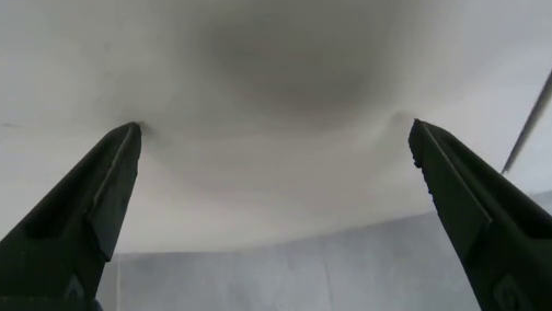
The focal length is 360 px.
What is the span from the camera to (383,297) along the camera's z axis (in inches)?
23.75

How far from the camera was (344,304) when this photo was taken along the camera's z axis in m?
0.629

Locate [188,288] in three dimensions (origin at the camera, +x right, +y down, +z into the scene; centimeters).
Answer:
(-18.9, 28.8, 78.1)

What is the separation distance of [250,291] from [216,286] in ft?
0.271

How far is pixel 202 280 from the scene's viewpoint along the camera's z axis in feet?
2.524

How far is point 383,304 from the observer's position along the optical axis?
601 mm

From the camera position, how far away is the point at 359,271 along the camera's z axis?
0.627 meters

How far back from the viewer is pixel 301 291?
0.667m

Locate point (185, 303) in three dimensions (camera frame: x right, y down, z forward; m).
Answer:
(-0.196, 0.320, 0.778)

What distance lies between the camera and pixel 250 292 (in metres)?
0.714

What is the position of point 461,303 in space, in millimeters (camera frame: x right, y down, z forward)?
(271, 217, 553)

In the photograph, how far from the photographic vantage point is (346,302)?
0.628 meters

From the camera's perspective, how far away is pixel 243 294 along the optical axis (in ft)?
2.363
